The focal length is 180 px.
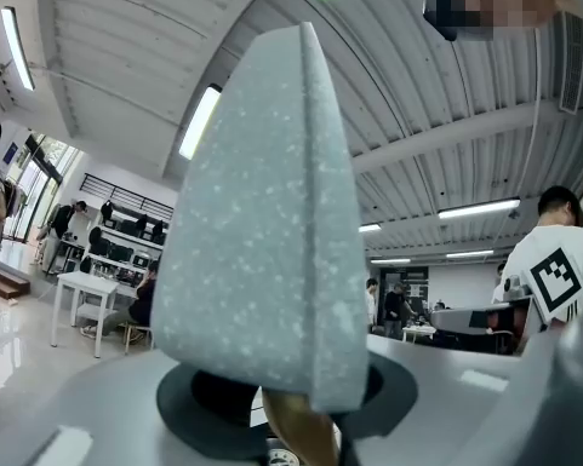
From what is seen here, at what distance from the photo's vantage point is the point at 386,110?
152.1 centimetres

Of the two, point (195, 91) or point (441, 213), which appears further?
point (441, 213)

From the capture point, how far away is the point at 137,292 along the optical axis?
1.740m

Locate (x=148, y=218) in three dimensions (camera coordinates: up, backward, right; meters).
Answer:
(0.244, -2.450, -2.261)

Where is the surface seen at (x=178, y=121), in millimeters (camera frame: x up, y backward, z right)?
(1373, -1822, -1363)

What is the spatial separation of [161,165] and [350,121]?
305.3 centimetres

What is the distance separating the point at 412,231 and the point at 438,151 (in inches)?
103.76

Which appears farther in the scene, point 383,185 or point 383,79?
point 383,185

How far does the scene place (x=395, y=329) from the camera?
133.85 inches

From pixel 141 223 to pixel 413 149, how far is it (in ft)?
12.351

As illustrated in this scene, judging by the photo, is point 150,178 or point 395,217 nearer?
point 150,178

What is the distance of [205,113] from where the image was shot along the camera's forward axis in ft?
4.714

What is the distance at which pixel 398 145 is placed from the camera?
1.763 meters

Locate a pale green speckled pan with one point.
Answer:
[266, 220]

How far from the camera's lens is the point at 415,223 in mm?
3498

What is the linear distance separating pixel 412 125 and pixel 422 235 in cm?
337.0

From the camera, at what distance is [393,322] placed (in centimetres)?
346.0

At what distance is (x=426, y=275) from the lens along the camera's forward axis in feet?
15.950
